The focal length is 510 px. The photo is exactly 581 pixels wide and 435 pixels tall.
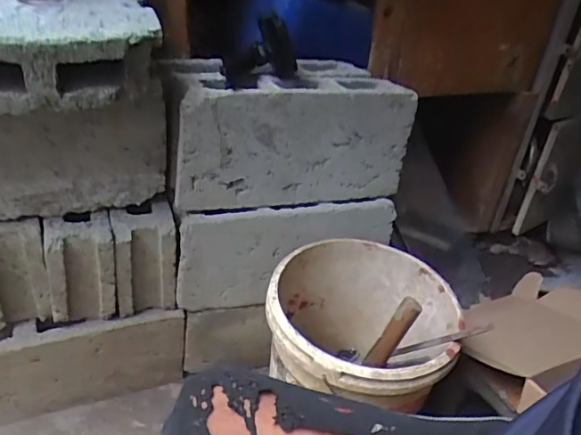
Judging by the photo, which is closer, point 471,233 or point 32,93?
point 32,93

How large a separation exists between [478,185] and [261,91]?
2.974ft

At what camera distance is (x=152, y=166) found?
0.804 metres

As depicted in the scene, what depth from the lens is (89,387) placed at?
3.082ft

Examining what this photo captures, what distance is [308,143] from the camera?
840 mm

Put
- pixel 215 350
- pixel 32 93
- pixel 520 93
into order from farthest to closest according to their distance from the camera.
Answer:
1. pixel 520 93
2. pixel 215 350
3. pixel 32 93

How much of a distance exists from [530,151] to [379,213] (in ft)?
2.346

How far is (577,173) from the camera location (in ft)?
4.962

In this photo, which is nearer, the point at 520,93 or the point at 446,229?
the point at 520,93

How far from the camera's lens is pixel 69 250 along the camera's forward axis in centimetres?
76.4

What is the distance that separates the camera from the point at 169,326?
931 mm

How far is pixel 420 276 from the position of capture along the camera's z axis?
89.2 centimetres

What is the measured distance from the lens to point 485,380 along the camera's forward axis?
2.935 feet

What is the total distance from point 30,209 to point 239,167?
318 millimetres

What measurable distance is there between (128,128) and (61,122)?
93 mm

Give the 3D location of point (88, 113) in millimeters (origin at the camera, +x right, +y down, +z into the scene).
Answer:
(-257, -132, 648)

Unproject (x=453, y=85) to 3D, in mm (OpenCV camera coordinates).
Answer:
(395, -321, 1238)

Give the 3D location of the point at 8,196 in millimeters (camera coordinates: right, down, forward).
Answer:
(-404, -30, 730)

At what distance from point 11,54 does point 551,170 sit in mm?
1348

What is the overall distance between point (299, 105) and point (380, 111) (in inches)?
6.30

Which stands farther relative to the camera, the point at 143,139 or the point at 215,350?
the point at 215,350

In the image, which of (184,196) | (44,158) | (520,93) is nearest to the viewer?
(44,158)

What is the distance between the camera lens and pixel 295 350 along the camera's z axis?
70.7cm
